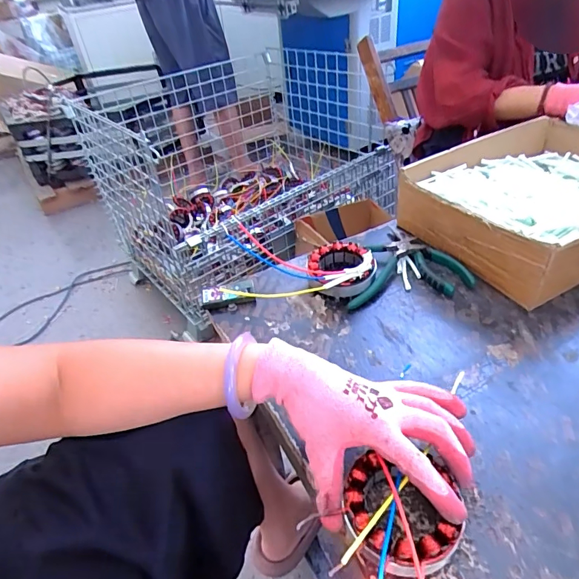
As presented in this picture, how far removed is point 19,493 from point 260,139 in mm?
1683

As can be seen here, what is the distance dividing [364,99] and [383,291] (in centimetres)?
101.9

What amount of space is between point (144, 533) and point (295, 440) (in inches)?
6.05

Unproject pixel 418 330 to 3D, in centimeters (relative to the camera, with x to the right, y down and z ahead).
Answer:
(14.6, 4.6, 48.9)

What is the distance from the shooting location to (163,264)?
1.27m

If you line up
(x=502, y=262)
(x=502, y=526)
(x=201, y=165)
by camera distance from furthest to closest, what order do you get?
(x=201, y=165) > (x=502, y=262) > (x=502, y=526)

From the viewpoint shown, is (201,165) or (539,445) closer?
(539,445)

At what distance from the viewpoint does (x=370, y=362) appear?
1.500 ft

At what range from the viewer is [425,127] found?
1.13m

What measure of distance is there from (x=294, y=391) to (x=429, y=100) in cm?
98.8

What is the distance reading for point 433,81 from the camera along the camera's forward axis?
1.01 meters

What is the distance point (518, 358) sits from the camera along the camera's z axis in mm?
448

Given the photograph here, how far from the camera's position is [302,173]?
1855 millimetres

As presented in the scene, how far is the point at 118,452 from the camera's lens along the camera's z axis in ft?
1.22

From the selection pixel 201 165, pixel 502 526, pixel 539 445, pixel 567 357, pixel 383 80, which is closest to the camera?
pixel 502 526

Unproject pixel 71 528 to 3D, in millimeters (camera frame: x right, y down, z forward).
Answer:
(-177, 193, 349)

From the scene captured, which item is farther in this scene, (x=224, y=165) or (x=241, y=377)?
(x=224, y=165)

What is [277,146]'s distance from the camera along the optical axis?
1850 mm

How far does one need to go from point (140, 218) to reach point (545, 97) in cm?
105.9

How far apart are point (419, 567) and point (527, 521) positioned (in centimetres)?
10.7

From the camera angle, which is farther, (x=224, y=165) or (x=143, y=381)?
(x=224, y=165)

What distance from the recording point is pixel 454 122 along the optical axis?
0.96 metres

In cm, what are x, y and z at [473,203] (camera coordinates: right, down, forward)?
(22.8, -10.6, 53.4)
